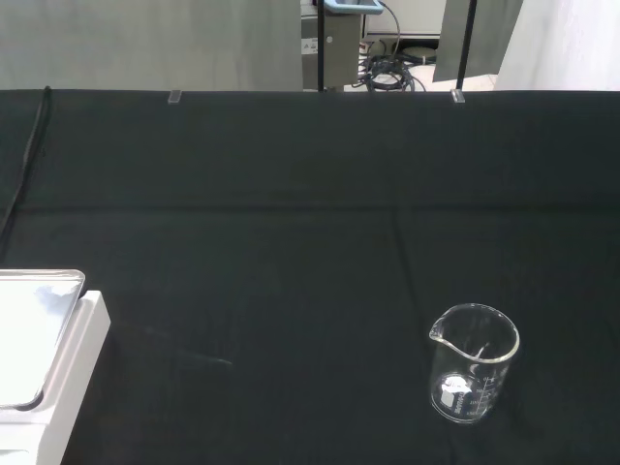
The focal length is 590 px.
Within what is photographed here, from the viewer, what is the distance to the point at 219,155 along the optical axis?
90.8cm

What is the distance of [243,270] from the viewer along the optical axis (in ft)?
2.362

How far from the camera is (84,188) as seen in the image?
84.2 cm

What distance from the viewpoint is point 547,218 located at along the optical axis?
0.799m

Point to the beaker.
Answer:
(472, 362)

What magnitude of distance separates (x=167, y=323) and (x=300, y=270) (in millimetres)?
168

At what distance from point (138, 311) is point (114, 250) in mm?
113

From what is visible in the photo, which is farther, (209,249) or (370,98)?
(370,98)

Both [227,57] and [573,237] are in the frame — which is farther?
[227,57]

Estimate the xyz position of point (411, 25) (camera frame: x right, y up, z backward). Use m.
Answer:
(0.404, 0.854, -2.444)

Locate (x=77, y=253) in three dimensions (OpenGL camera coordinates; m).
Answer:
(-0.292, -0.025, -0.742)

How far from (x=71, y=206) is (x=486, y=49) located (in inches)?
63.54

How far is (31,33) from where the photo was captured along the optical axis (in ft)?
4.624

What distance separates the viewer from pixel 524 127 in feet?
3.200

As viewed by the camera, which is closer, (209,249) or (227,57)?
(209,249)

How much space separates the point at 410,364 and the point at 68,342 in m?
0.339

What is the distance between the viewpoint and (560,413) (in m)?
0.570

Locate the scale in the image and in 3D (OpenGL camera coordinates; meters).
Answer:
(44, 373), at (-0.239, -0.125, -0.533)

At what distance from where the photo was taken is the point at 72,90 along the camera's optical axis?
1.063 metres
